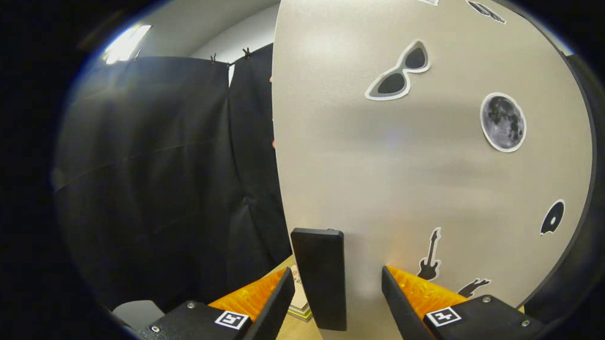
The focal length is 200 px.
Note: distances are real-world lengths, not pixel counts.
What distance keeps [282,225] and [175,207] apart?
0.530 metres

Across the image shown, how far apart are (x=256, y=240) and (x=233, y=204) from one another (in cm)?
24.0

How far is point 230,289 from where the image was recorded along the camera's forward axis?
2.818 feet

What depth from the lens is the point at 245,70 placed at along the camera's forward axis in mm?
960

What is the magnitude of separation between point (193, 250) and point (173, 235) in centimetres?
14.0

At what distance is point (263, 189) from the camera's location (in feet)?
3.068

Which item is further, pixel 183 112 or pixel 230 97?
pixel 230 97

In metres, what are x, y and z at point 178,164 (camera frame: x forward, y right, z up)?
(0.789, -0.582, 0.045)

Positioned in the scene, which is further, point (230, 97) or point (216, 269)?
point (230, 97)

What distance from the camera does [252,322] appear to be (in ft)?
0.212

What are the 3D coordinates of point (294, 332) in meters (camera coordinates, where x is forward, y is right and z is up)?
(0.398, -0.057, -0.555)

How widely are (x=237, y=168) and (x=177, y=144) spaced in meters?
0.358

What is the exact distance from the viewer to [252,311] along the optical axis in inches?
2.98

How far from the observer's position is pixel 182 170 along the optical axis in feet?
2.636

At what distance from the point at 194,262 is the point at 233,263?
0.732ft

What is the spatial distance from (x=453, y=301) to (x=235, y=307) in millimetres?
121

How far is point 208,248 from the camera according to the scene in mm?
843

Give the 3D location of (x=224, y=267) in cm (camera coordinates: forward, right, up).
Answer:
(87.4, -44.5, -57.0)

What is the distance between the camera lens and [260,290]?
0.100 meters

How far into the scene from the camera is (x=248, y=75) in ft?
3.102
